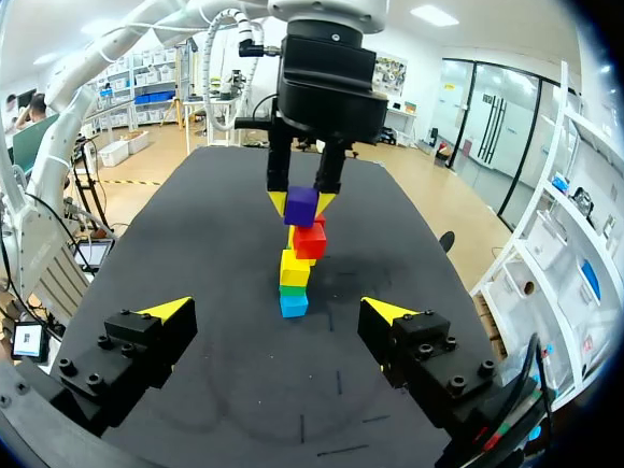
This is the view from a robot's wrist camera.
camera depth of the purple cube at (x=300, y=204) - 22.4 centimeters
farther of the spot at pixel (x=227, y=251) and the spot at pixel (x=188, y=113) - the spot at pixel (x=188, y=113)
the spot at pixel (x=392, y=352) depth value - 7.9 centimeters
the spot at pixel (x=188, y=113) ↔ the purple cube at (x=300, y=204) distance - 238.1 centimeters
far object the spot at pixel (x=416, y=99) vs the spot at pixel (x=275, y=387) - the spot at pixel (x=416, y=99)
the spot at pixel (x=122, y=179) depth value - 177.3 centimeters
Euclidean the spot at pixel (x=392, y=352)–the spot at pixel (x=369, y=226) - 42.2 centimeters
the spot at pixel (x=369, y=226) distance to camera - 48.6 centimeters
